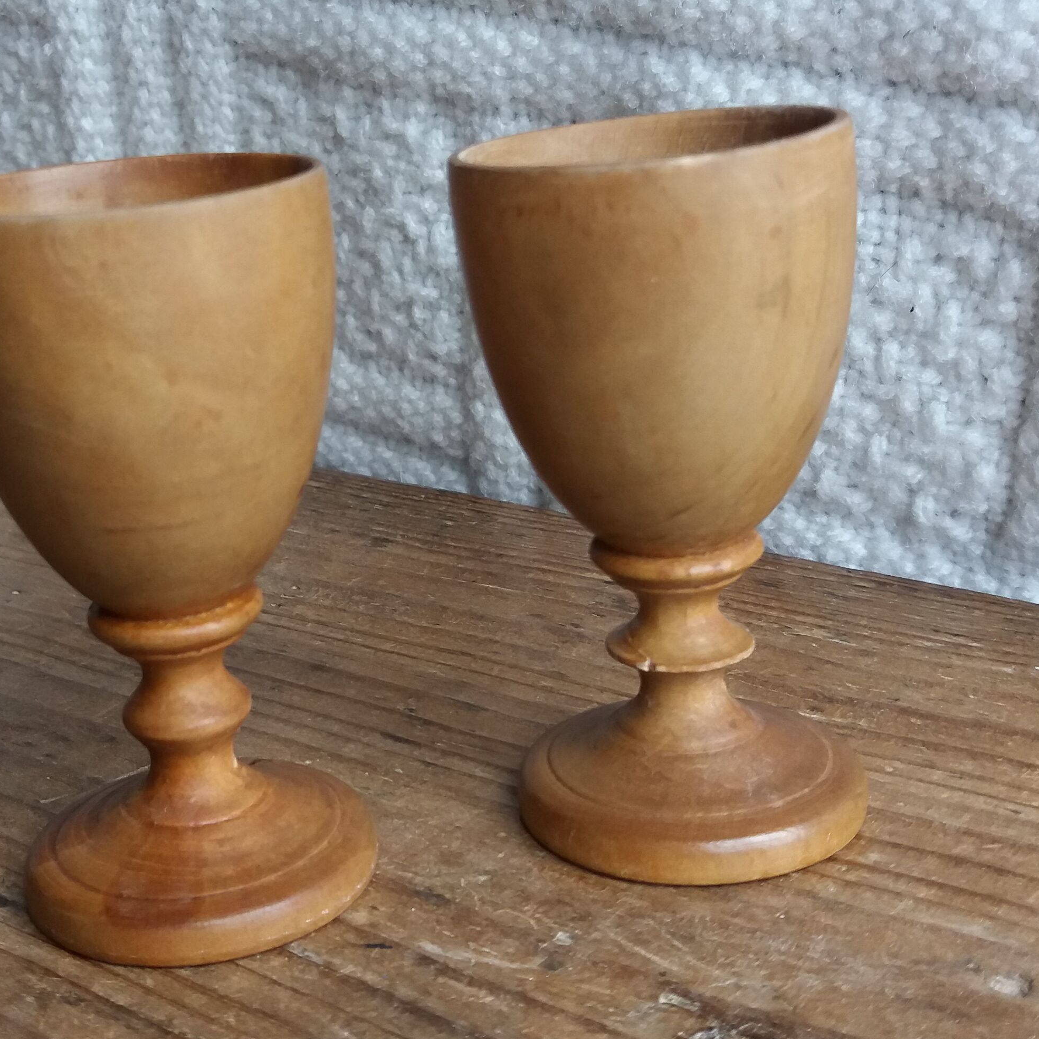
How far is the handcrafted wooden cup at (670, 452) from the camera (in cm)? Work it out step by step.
Endpoints: (645, 114), (709, 884)
Actual span ≈ 10.9 cm
Span in pixels = √((709 − 645)² + (884 − 114)²) = 773 px
Focal length ≈ 1760 px
Depth = focal length × actual span ÷ span in pixels = 1760 × 10.9 ÷ 773 = 24.8 cm
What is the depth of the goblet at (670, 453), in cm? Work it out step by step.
Endpoints: (645, 114), (724, 884)
Actual span ≈ 10.9 cm
Span in pixels = √((724 − 645)² + (884 − 114)²) = 774 px
Depth = focal length × actual span ÷ span in pixels = 1760 × 10.9 ÷ 774 = 24.8 cm
